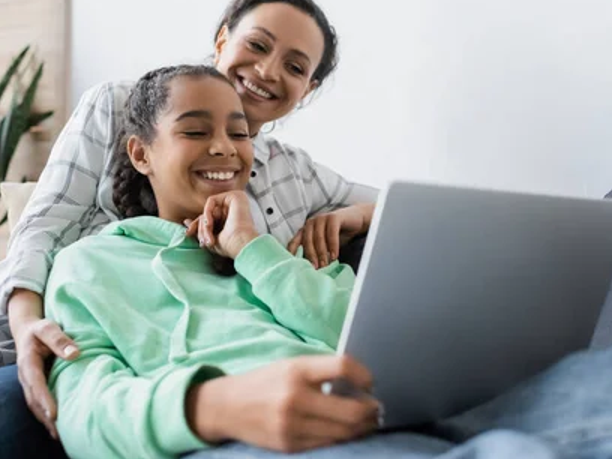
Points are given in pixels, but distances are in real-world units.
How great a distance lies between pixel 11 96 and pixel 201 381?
8.64 ft

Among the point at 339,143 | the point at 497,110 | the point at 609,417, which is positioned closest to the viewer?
the point at 609,417

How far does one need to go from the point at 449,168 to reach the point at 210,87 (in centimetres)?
68

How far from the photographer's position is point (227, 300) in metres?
1.16

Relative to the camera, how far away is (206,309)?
3.63ft

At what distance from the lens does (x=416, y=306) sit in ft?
2.75

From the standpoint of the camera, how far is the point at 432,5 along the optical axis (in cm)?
184

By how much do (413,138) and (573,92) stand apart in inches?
15.3

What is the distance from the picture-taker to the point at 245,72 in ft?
5.25

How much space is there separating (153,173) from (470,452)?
0.78m

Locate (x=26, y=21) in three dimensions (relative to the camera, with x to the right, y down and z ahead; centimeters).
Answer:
(-94, -70, 313)

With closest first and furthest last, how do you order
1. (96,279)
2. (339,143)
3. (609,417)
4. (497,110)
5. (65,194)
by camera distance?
(609,417) < (96,279) < (65,194) < (497,110) < (339,143)

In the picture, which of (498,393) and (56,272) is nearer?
(498,393)

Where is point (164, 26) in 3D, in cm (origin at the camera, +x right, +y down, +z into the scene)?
(-39, -56, 254)

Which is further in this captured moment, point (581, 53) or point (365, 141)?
point (365, 141)

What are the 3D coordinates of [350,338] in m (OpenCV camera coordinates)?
(0.04, 0.10, 0.82)

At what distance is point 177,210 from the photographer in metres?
1.31

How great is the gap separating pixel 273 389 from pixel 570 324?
38cm

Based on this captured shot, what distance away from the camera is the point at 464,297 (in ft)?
2.84

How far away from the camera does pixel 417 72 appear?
1886 mm

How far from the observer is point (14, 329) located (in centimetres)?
123

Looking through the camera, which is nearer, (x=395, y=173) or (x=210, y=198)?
(x=210, y=198)

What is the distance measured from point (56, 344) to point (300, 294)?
283mm
